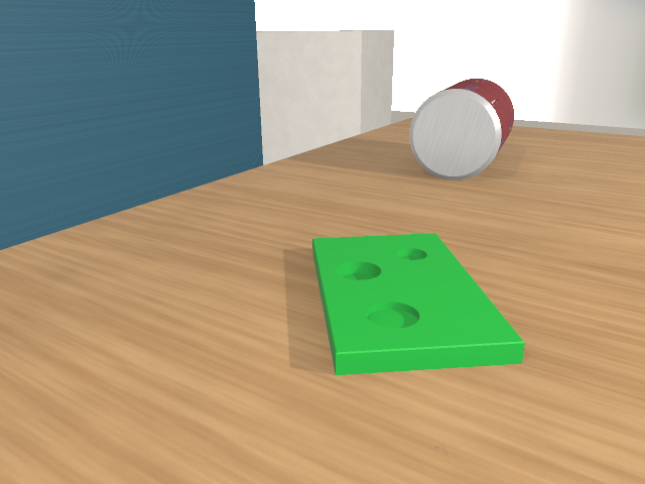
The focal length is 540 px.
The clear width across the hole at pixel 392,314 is 2.2 cm.
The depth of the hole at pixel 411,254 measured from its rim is 0.5 cm.
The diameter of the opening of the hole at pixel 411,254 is 1.6 cm.
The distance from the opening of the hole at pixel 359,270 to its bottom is 0.7 cm.
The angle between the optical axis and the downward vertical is 68°.
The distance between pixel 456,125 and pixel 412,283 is 22.5 cm.
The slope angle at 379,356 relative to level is 88°.
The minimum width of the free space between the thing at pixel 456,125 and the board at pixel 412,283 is 15.0 cm.
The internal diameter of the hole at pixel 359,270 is 2.2 cm.
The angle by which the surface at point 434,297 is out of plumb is 90°.
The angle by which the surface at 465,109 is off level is 90°.
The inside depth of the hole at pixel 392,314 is 0.3 cm.
